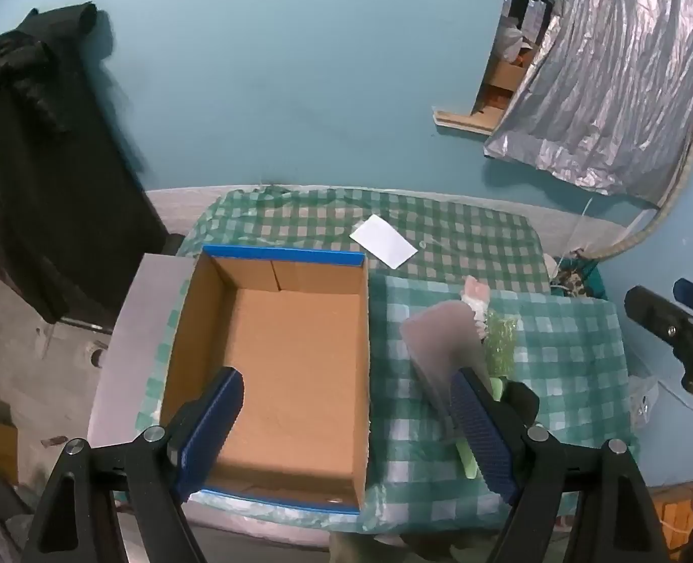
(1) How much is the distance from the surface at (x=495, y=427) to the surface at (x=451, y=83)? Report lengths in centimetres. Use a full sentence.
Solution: A straight line from the surface at (x=495, y=427) to the surface at (x=451, y=83) would be 83.5 cm long.
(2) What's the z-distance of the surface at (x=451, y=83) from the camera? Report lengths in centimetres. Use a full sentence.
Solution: The distance from the camera to the surface at (x=451, y=83) is 65.2 cm.
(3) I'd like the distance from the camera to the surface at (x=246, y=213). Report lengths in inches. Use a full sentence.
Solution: The camera sees the surface at (x=246, y=213) at a depth of 39.3 in.
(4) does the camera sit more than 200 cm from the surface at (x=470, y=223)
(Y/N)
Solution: N
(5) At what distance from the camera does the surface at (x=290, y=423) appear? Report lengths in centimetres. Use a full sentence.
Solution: The surface at (x=290, y=423) lies at roughly 38.3 cm from the camera.
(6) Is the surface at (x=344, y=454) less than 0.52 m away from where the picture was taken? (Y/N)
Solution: Y
